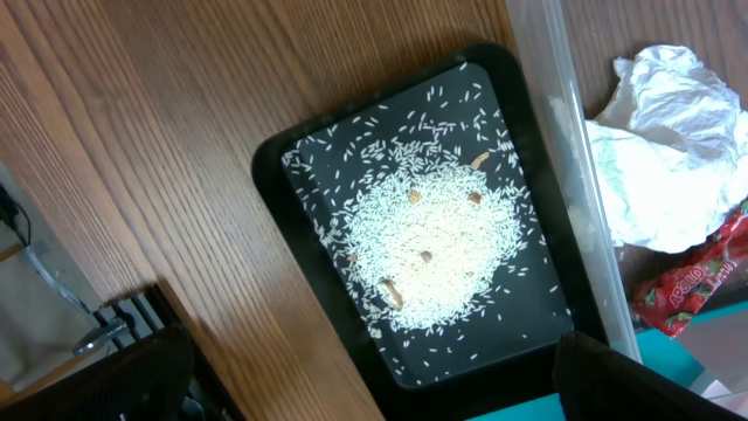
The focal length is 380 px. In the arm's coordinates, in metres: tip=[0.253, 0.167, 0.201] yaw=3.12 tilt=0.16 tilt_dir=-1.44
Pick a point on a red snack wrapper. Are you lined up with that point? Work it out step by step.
Red snack wrapper: pixel (671, 297)
Where the gripper would land: (384, 172)
Gap right in the image ~ 0.215 m
Gap up in the image ~ -0.084 m
Image right, in the arm's axes = (cos(yaw), sin(yaw)) = (cos(3.12), sin(3.12)) = (-1.000, 0.022)
Image up, in the arm's axes = (-sin(yaw), cos(yaw)) = (-0.022, -1.000)
Move = gap right * image right + gap up * image up = 0.215 * (-1.000, 0.022) + (-0.084) * (-0.022, -1.000) = (-0.213, 0.089) m
Goal = tip + move = (0.253, 0.167) + (-0.213, 0.089) = (0.040, 0.256) m
Distance to move = sqrt((-0.213)**2 + 0.089**2) = 0.231 m
Lined up (within 0.02 m)? 0.231 >= 0.02, so no
